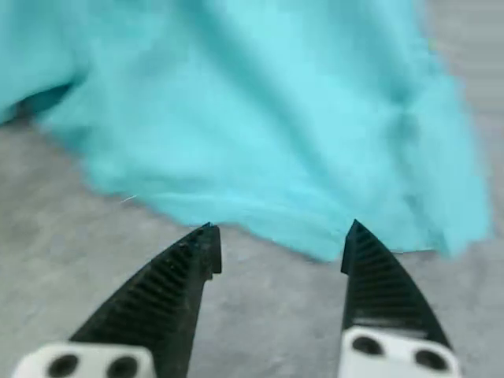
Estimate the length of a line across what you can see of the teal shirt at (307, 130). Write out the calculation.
Physical size ≈ 26.5 cm
Edge pixels: (42, 130), (472, 130)
Size in the image = 472 - 42 = 430 px
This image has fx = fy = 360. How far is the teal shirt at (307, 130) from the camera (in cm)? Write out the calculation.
Distance from the camera = focal length * physical size / size in the image = 360 * 26.5 / 430 = 22.2 cm
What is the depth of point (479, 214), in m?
0.258
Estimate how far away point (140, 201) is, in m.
0.214
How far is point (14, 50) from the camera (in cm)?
18.3
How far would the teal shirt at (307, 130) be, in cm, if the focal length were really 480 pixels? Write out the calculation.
Distance from the camera = focal length * physical size / size in the image = 480 * 26.5 / 430 = 29.6 cm
